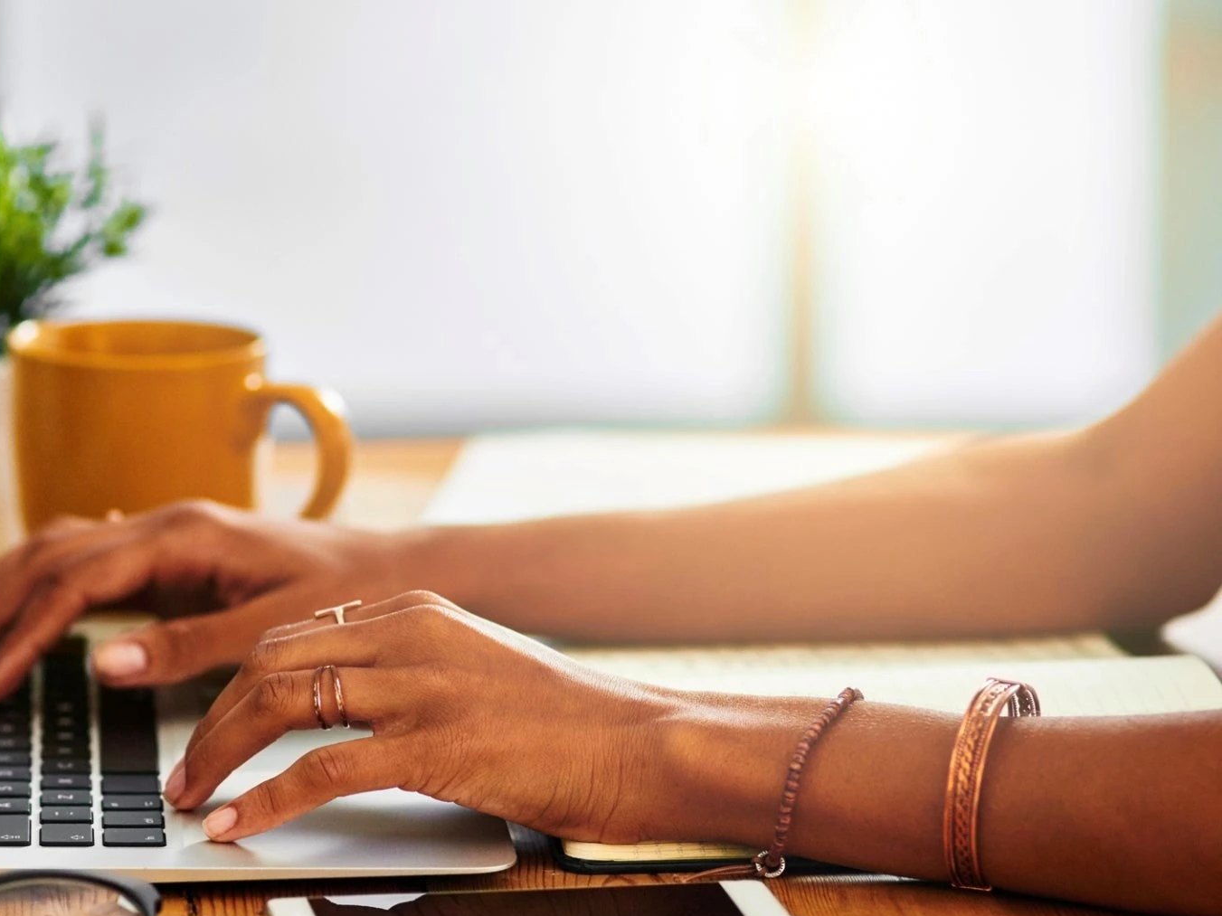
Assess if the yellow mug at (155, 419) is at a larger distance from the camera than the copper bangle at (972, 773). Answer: Yes.
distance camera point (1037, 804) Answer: 80 cm.
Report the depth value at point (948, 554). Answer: 102 cm.
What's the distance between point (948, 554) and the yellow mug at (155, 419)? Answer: 29 cm.
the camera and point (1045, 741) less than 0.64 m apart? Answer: No.
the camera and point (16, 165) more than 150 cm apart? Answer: No.
